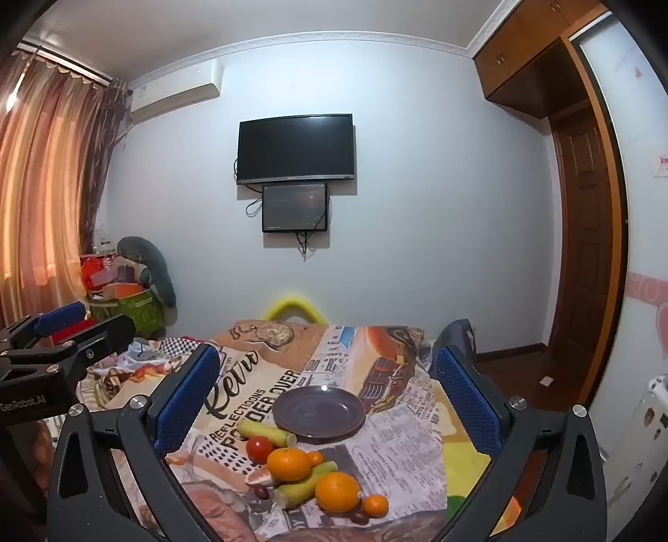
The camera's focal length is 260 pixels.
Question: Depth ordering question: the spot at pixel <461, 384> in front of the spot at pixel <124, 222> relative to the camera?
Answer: Yes.

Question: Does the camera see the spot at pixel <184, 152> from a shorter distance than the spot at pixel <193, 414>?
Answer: No.

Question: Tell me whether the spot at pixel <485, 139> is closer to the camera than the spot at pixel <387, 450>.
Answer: No.

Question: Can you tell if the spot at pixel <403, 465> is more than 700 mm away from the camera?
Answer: No.

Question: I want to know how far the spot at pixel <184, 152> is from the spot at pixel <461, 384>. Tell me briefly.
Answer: About 2023 mm apart.

